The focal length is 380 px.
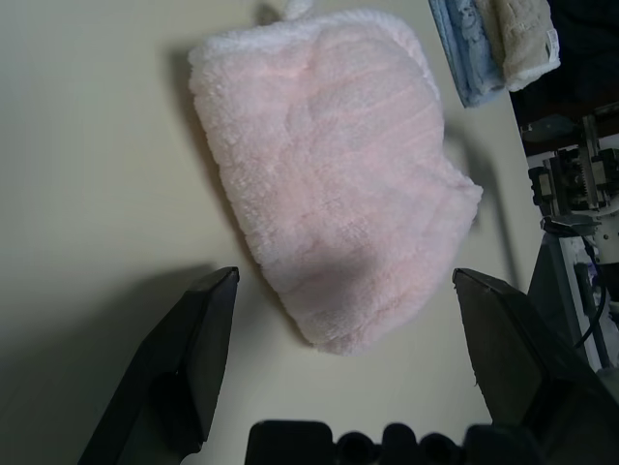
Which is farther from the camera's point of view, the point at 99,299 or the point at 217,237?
the point at 217,237

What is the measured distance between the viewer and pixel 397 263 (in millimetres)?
167

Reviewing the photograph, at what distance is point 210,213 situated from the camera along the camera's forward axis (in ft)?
0.471

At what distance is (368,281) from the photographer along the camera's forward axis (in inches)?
6.30

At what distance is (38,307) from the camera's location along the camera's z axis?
98 mm

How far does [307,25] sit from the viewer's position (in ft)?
0.481

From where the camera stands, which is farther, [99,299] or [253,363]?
[253,363]

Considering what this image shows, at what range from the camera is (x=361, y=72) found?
6.10 inches

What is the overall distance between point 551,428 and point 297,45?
0.458 ft

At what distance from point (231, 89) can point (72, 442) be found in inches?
4.41

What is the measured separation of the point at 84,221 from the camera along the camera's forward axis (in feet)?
0.360

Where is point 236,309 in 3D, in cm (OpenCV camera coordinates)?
(-2.8, 2.8, 14.7)

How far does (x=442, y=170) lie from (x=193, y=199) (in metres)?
0.131

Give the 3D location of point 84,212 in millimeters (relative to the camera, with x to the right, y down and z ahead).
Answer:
(-65, -7, 110)

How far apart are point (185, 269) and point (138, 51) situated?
0.254 ft

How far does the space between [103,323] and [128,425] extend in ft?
0.184

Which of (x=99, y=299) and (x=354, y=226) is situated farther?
(x=354, y=226)

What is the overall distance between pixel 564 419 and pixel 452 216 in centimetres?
13.4

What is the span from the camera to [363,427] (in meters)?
0.198

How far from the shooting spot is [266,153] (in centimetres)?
13.5

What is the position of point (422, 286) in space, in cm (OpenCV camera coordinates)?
(5.2, 2.2, 17.5)
